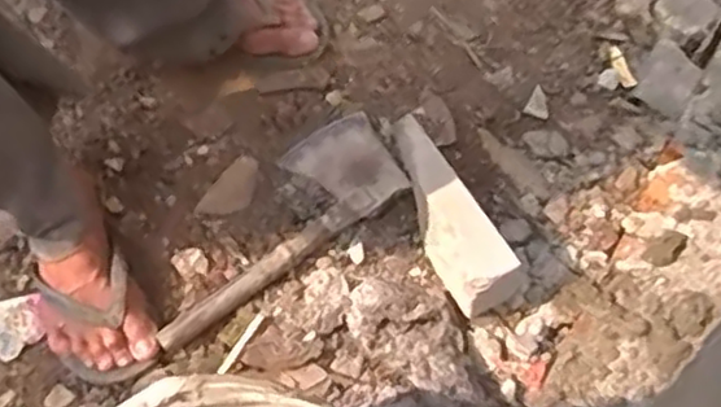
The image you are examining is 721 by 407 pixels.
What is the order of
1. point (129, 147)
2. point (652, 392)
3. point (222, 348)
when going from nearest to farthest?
point (652, 392), point (222, 348), point (129, 147)

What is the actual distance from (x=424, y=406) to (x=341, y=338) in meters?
0.104

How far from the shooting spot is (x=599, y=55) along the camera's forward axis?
0.923 m

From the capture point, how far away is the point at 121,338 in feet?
2.618

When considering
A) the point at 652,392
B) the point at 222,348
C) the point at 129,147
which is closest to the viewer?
the point at 652,392

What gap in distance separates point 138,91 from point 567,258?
1.654 ft

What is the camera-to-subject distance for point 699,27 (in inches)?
36.04

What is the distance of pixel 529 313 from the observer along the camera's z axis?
795 millimetres

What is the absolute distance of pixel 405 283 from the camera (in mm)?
821

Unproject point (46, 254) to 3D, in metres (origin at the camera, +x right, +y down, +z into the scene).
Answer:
(-0.302, 0.049, 0.783)

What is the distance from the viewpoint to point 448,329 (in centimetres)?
77.7

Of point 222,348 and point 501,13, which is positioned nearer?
point 222,348

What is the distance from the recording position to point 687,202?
0.795 meters

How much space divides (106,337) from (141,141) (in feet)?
0.740

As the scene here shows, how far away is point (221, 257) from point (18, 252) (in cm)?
21.5

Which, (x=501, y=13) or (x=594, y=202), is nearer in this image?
(x=594, y=202)

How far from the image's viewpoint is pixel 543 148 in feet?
2.877

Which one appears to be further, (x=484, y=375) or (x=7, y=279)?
(x=7, y=279)

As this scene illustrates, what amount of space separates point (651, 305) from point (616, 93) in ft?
0.857

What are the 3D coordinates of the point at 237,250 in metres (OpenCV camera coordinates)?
(-0.128, 0.050, 0.853)

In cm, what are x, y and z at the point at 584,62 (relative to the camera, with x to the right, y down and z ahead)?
(25.3, -15.9, 92.0)

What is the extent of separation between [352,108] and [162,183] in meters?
0.223

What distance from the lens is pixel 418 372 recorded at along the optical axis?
2.486 feet
